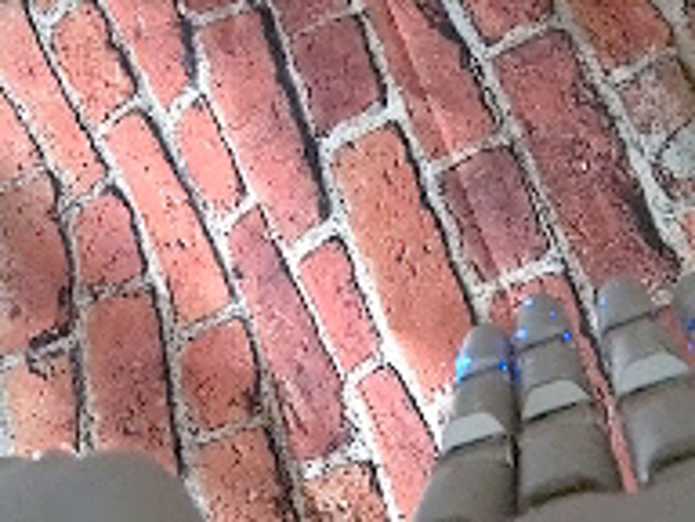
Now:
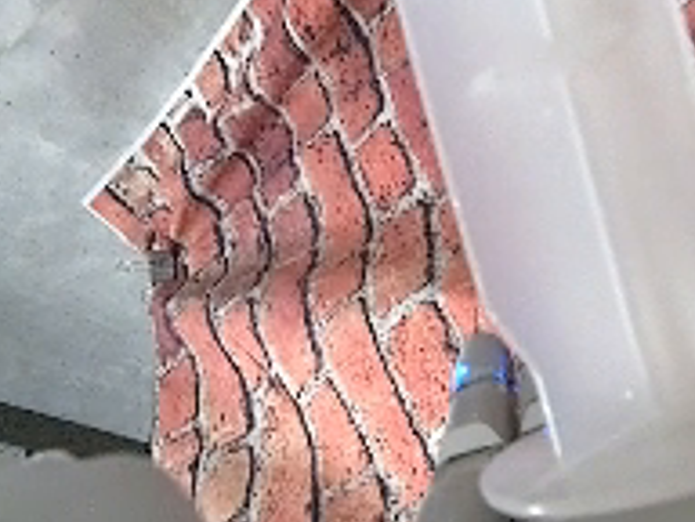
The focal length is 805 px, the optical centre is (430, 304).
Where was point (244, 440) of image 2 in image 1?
out of view
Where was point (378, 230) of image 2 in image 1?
out of view
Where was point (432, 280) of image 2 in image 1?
out of view
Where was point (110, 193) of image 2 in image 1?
out of view
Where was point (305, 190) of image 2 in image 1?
out of view
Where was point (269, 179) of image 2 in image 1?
out of view
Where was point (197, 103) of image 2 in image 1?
out of view
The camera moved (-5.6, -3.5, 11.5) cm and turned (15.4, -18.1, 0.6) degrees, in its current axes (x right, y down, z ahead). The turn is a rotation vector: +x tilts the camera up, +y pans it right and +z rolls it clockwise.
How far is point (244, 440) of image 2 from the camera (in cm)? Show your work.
Same point in image 1: out of view, so can't triangulate
Estimated depth ≈ 83.0 cm
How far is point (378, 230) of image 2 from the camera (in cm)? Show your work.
Same point in image 1: out of view, so can't triangulate
Estimated depth ≈ 84.0 cm
